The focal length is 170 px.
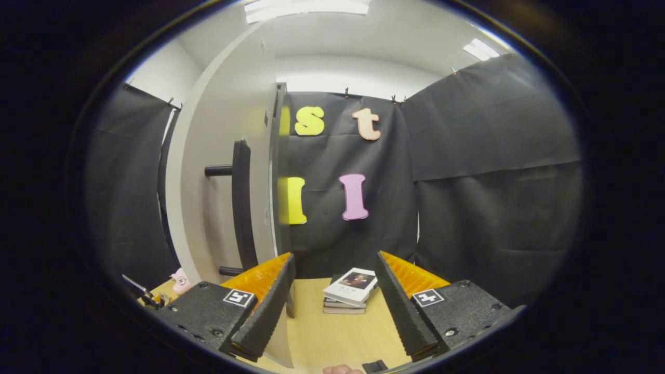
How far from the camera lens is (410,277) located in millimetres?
94

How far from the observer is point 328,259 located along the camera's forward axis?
0.872 metres

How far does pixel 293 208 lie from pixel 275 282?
0.793 metres

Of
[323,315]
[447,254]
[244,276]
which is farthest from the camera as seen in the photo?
[447,254]

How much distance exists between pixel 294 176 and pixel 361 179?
367 mm

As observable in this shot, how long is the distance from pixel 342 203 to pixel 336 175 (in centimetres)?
17.7

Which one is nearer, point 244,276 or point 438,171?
point 244,276

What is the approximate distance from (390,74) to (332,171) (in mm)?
1040

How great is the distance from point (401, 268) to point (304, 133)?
0.922 metres

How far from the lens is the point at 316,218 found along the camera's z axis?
0.873m

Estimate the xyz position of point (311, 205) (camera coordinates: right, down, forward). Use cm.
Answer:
(-11.4, 8.7, 87.6)

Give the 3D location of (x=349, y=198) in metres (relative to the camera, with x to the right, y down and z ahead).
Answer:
(0.087, 0.043, 0.878)

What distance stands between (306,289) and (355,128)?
3.381 feet

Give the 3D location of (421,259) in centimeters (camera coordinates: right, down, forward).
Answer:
(53.5, 47.2, 83.2)

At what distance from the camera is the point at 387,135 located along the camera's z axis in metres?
0.892

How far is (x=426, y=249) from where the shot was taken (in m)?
0.804

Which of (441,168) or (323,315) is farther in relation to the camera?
(441,168)

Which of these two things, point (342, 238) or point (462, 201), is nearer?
point (462, 201)

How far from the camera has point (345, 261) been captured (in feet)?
2.866

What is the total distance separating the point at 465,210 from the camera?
59.4 centimetres

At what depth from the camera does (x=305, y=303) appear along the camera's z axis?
560mm

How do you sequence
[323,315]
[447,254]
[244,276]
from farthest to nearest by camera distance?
[447,254]
[323,315]
[244,276]

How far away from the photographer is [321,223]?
2.864 ft
